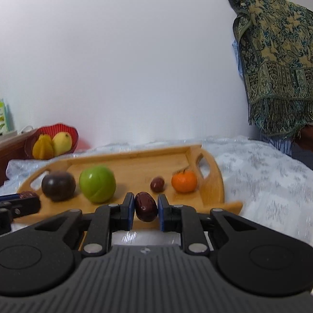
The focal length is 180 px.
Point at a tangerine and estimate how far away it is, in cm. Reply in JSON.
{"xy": [184, 182], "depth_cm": 26.1}
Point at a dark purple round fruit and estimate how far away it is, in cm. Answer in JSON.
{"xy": [58, 185], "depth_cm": 27.7}
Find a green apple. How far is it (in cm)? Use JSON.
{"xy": [97, 184], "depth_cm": 25.0}
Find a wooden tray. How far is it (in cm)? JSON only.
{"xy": [124, 158], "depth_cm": 44.8}
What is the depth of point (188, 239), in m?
0.063
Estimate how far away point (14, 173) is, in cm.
45.2
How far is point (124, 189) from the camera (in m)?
0.310
